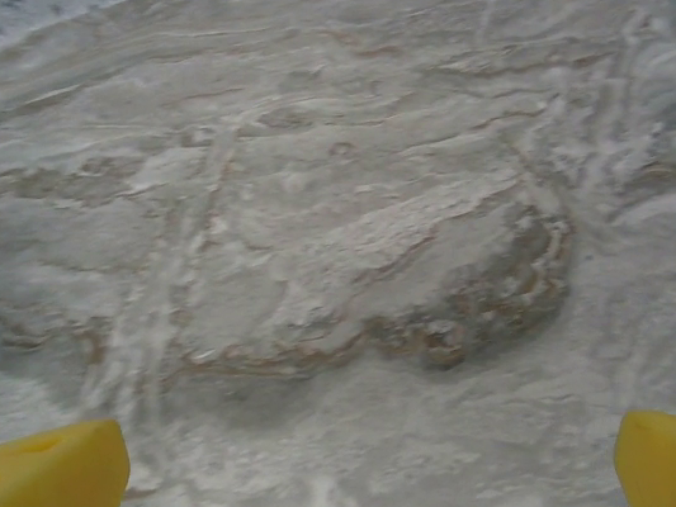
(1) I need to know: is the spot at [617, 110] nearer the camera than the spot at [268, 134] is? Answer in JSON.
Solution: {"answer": true}
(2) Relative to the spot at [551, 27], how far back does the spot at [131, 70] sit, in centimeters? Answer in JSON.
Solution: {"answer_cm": 8.1}
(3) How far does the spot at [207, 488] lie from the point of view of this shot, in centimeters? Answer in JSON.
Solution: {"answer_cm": 22.1}
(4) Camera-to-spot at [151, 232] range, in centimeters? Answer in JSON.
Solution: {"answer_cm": 30.8}
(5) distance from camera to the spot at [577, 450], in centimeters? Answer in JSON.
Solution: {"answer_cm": 19.1}
